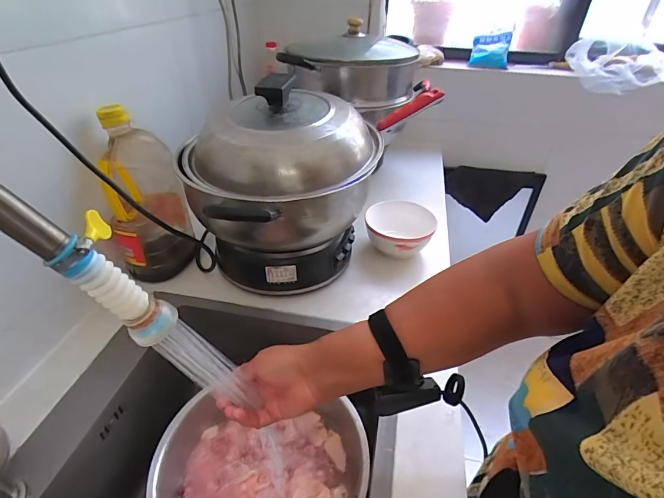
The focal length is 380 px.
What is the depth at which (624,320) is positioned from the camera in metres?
0.243

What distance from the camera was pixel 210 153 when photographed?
53.4 cm

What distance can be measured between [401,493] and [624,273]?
328mm

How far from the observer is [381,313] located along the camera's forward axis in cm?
40.7

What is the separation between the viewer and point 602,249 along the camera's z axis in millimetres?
260

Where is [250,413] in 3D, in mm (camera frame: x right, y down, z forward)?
(-90, 183, 418)

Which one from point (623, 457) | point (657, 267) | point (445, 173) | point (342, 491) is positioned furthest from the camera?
point (445, 173)

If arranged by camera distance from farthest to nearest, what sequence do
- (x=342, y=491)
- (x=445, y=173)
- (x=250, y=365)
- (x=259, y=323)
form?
(x=445, y=173), (x=259, y=323), (x=342, y=491), (x=250, y=365)

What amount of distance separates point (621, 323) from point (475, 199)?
0.902 m

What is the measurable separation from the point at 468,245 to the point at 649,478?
1.202 metres

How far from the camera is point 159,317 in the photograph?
323 mm

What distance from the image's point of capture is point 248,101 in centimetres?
56.8

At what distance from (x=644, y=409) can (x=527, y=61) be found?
40.67 inches

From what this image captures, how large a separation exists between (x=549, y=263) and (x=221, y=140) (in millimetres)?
423

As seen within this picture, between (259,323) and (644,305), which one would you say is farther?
(259,323)

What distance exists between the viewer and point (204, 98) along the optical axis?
0.865 m

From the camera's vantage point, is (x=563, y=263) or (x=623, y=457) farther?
(x=563, y=263)

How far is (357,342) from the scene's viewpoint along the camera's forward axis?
0.388 metres

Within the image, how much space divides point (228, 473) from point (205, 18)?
0.712 metres

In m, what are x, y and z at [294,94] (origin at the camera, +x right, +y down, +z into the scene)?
(-0.056, -0.229, 0.560)

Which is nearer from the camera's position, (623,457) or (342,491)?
(623,457)

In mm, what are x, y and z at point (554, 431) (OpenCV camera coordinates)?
(148, 122, 251)

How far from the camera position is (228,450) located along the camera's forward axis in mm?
575
